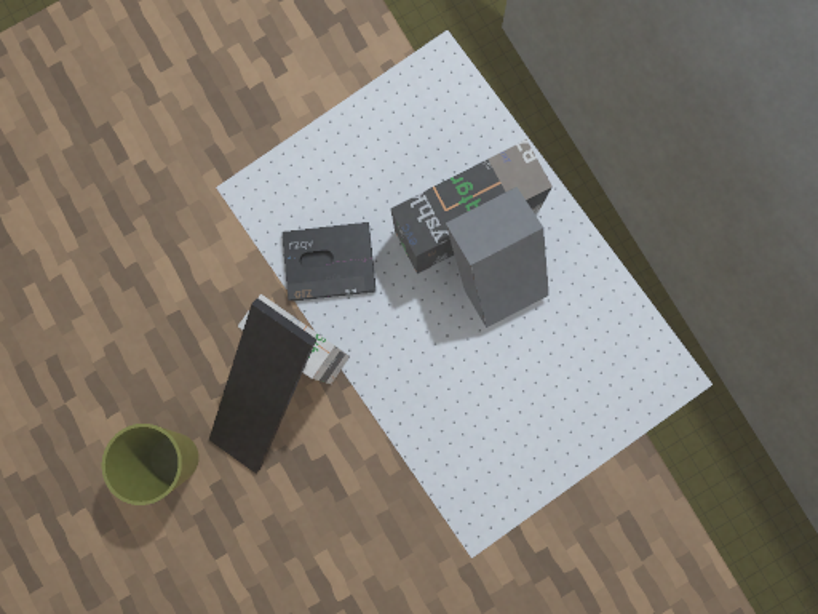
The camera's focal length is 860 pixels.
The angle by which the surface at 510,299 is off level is 70°.
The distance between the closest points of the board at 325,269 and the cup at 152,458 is 16.3 centimetres.
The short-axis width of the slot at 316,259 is 1.6 centimetres.
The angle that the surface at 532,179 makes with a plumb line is 90°.
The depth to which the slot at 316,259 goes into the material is 1.0 centimetres.
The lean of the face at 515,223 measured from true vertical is 70°.
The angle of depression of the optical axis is 83°.
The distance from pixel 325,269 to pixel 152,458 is 24.8 centimetres.
